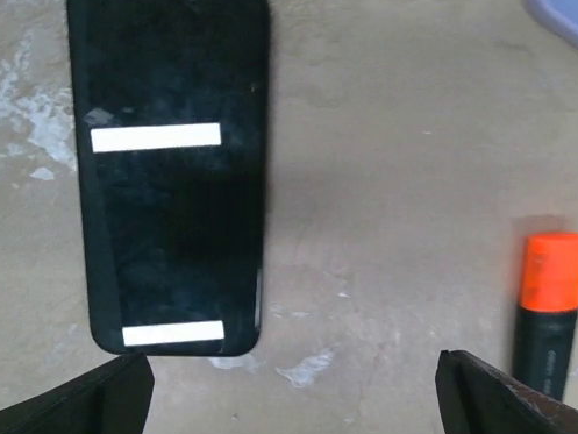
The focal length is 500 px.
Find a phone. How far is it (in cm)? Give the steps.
Location: (168, 49)
Opposite edges: (79, 175), (265, 175)
Size in pixels = 265 - 79 = 186 px
Real size: about 7.1 cm
Depth = focal length * real size / size in pixels = 500 * 7.1 / 186 = 19.1 cm
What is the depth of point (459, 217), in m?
0.219
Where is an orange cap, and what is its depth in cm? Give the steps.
Location: (555, 256)
Opposite edges: (549, 311), (558, 232)
Size in pixels = sqrt((558 - 549)^2 + (311 - 232)^2) = 80 px
Real size: about 3.5 cm
Depth = focal length * real size / size in pixels = 500 * 3.5 / 80 = 21.9 cm
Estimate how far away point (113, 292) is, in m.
0.203
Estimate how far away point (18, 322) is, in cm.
20.9
